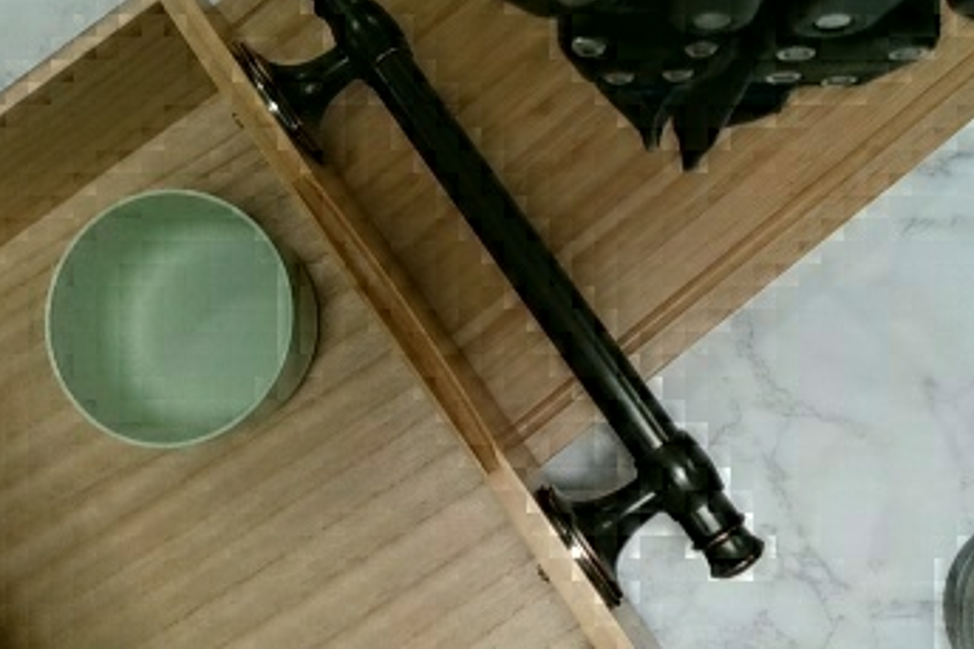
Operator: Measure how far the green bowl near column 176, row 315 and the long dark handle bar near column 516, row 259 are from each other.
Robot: 17.5 cm
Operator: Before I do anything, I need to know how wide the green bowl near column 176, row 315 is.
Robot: 11.4 cm
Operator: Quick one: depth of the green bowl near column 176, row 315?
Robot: 42.1 cm
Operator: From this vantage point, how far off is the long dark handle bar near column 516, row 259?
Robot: 36.1 cm
